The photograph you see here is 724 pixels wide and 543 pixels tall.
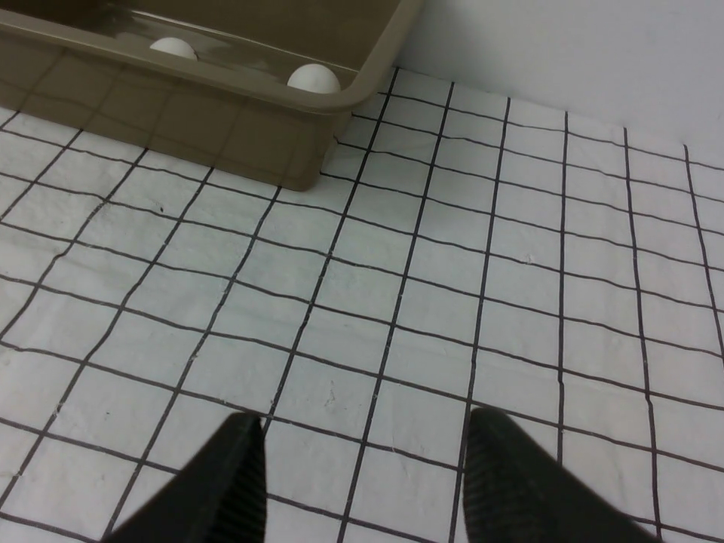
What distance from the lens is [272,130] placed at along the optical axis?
1.338ft

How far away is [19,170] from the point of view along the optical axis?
1.419 feet

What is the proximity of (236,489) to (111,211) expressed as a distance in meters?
0.358

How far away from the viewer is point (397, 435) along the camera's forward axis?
333 millimetres

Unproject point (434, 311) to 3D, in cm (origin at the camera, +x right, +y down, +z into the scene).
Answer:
(4.2, 2.3, 39.6)

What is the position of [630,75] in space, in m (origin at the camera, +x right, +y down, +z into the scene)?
(0.208, -0.151, 0.540)

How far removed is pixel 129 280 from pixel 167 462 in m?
0.118

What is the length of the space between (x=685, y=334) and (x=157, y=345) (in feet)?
0.995

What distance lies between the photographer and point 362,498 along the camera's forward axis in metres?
0.308

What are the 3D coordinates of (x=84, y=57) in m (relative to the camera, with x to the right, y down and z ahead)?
(-0.163, -0.125, 0.401)

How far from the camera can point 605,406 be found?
36.4cm

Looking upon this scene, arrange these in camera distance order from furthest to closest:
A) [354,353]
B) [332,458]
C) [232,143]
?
[232,143]
[354,353]
[332,458]

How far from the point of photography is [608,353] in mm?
391

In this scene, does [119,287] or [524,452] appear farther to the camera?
[119,287]

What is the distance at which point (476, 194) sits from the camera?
0.481m

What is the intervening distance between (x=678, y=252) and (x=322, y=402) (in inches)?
10.78

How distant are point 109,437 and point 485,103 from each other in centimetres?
39.9

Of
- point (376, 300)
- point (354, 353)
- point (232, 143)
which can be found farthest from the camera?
point (232, 143)

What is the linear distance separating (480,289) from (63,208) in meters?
0.258

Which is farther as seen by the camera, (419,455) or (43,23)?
(43,23)

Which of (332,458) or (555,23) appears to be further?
(555,23)

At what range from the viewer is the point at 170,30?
1.890 ft

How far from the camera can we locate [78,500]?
11.40 inches
